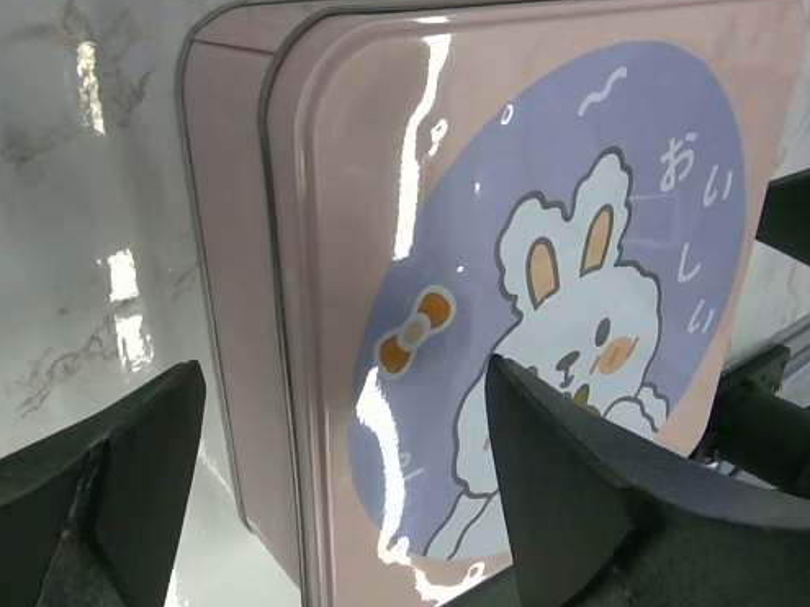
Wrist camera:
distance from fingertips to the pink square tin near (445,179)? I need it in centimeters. 5.1
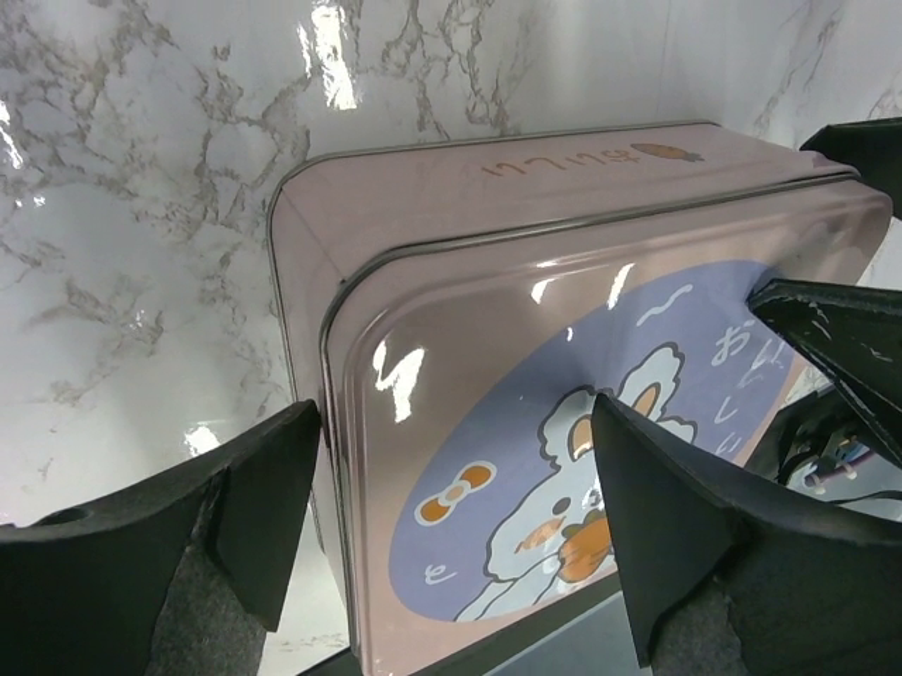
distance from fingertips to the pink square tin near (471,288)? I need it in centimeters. 5.1
